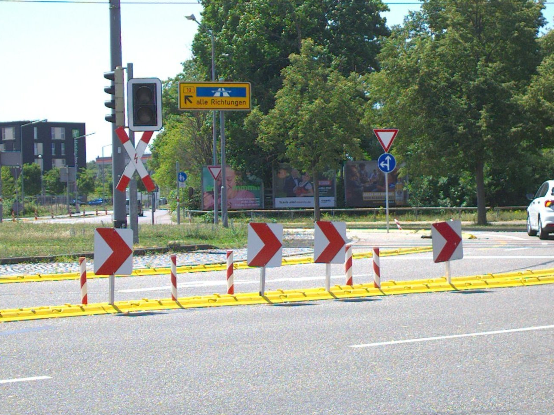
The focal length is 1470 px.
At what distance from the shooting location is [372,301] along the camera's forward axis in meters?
18.2

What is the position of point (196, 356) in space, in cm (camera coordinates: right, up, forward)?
(-67, -124, 1229)

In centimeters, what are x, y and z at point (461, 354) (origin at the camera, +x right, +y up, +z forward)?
(155, -123, 1236)

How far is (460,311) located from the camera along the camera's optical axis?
1624cm

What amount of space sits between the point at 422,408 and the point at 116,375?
8.56 feet

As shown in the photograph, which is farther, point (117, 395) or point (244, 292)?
point (244, 292)

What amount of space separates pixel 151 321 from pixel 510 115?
47.0 m

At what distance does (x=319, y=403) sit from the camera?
984cm

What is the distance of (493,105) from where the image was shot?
61.3 m

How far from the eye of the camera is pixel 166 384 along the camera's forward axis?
10709 mm

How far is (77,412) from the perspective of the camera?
9478 millimetres

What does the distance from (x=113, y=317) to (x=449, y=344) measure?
4194mm

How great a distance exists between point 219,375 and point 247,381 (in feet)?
1.45

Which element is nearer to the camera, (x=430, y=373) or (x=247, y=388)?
(x=247, y=388)

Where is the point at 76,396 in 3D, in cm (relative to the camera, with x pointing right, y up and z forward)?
(-138, -130, 1014)

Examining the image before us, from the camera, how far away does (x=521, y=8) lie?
208ft

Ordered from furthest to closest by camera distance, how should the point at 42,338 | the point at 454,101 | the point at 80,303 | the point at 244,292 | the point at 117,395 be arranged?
the point at 454,101
the point at 244,292
the point at 80,303
the point at 42,338
the point at 117,395

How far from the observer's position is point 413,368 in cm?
1156

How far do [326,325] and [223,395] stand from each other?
4480mm

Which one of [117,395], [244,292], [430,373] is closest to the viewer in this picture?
[117,395]

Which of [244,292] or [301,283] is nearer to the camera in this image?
[244,292]

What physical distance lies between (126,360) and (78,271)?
9.68 meters

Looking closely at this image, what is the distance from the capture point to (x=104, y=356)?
1225cm
